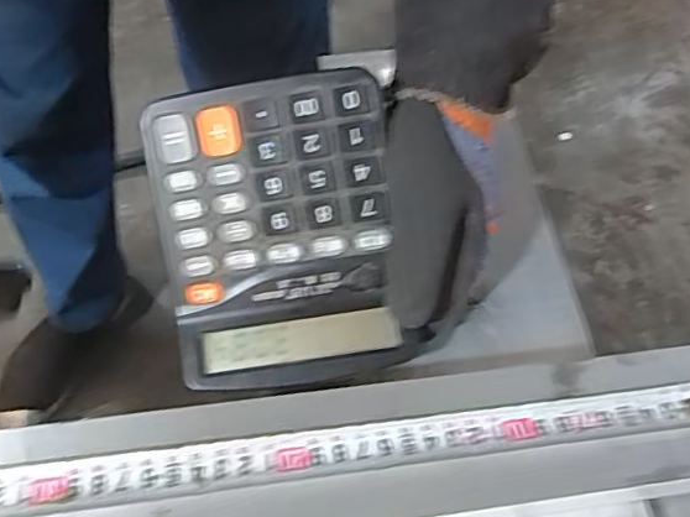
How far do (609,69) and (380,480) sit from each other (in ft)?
4.36

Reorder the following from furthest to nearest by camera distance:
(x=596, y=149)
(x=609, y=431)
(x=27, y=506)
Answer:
(x=596, y=149)
(x=609, y=431)
(x=27, y=506)

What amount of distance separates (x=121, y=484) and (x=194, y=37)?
422mm

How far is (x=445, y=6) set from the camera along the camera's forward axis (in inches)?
13.18

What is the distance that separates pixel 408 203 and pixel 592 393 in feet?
0.40

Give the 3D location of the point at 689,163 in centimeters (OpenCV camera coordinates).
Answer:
(62.5, -17.2, 127.0)

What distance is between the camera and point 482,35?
325 mm

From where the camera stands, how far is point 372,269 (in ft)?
1.12

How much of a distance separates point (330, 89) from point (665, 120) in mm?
1196

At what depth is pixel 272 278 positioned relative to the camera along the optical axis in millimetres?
343

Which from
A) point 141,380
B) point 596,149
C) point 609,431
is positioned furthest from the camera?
point 596,149

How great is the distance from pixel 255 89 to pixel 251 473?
173mm

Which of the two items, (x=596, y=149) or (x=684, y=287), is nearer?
(x=684, y=287)

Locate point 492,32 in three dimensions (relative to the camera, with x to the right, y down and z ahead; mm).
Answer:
(69, -105, 326)

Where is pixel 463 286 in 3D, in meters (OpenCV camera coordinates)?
(0.059, 0.014, 0.351)

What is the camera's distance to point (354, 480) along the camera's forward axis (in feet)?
0.95

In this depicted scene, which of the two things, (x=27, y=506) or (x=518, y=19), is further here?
(x=518, y=19)

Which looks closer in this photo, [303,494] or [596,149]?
[303,494]

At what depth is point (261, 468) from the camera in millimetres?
293

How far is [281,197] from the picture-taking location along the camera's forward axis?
0.34 meters

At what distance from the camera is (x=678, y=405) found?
1.047ft

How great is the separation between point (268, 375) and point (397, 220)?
96 mm

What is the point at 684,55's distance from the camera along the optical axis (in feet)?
4.69
